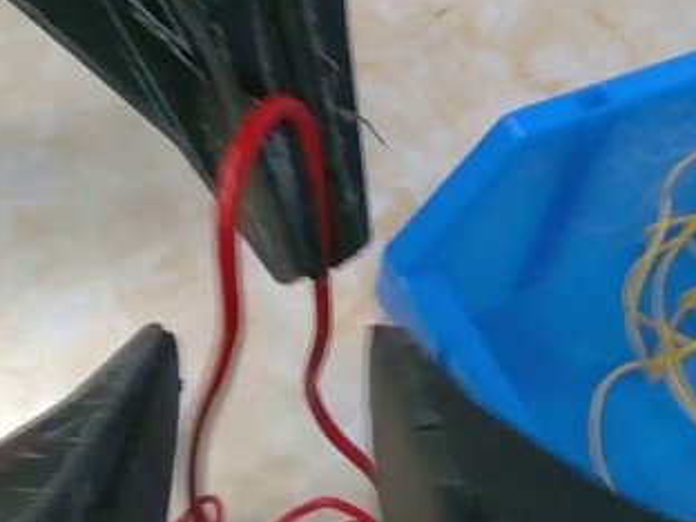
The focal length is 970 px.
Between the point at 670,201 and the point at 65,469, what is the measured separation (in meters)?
0.345

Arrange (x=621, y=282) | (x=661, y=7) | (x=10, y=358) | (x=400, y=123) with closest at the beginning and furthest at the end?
(x=10, y=358), (x=621, y=282), (x=400, y=123), (x=661, y=7)

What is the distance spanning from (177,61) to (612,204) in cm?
26.7

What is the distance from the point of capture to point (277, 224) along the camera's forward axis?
0.133 metres

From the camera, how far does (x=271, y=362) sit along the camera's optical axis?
376mm

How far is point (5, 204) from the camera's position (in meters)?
0.404

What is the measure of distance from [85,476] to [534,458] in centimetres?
4.2

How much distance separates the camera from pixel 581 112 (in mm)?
309

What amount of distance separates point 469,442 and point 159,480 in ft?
0.149

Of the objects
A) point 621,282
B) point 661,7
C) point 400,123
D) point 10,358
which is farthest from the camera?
point 661,7

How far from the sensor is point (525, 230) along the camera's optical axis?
1.159 ft

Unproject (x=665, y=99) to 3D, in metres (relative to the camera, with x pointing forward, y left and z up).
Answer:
(0.322, -0.105, 0.054)

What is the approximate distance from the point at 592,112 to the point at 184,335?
176 millimetres

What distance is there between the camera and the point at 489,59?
1.551 ft

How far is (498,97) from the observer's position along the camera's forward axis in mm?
460

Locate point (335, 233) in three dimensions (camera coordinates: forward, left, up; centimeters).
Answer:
(14.0, 0.2, 0.4)

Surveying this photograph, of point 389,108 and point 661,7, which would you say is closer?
point 389,108

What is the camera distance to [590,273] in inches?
15.94

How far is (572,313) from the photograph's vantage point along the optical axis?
0.394 m

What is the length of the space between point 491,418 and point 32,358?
296 millimetres

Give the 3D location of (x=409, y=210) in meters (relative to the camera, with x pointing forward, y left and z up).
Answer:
(0.420, -0.026, 0.022)

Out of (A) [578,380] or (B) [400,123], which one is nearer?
(A) [578,380]
